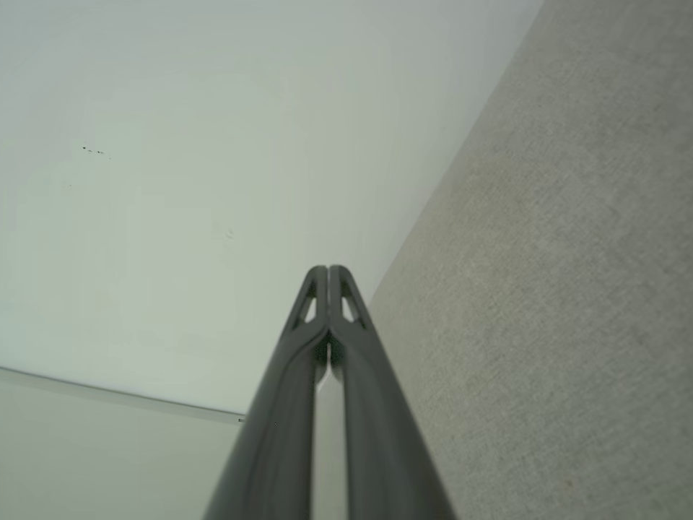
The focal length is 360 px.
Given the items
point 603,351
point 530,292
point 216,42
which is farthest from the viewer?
point 216,42

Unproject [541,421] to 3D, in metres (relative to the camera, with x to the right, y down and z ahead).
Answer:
(0.100, 0.083, 0.185)

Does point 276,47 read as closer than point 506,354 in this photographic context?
No

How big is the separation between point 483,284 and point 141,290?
2.415 feet

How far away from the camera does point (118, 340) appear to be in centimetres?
82.1

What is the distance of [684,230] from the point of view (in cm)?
14.6

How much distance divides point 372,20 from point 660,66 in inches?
15.54

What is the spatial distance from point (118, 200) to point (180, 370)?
489 millimetres

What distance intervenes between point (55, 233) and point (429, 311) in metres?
0.724

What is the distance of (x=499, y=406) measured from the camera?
21.3 centimetres

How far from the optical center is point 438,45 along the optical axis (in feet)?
1.613

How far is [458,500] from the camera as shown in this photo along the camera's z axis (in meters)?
0.224

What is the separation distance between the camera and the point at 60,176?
0.593m

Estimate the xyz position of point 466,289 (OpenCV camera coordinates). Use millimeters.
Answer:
(92, 22, 278)

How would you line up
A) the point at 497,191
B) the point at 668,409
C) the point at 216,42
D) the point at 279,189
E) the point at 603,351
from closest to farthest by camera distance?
the point at 668,409 → the point at 603,351 → the point at 497,191 → the point at 216,42 → the point at 279,189

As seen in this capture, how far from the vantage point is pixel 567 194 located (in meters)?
0.209

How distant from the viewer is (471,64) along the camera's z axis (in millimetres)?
507

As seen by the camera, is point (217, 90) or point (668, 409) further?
point (217, 90)

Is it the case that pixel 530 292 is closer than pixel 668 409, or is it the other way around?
pixel 668 409

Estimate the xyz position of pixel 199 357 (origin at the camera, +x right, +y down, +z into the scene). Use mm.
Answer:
(-373, 245, 874)

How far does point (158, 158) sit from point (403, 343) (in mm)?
507

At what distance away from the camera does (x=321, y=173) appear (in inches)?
23.54

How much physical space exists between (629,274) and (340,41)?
46.9cm
